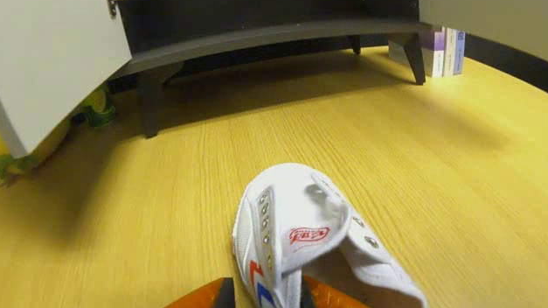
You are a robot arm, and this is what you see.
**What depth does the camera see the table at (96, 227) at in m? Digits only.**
0.237

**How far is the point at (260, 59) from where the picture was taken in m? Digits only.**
0.638

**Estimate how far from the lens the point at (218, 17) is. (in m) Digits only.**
0.522

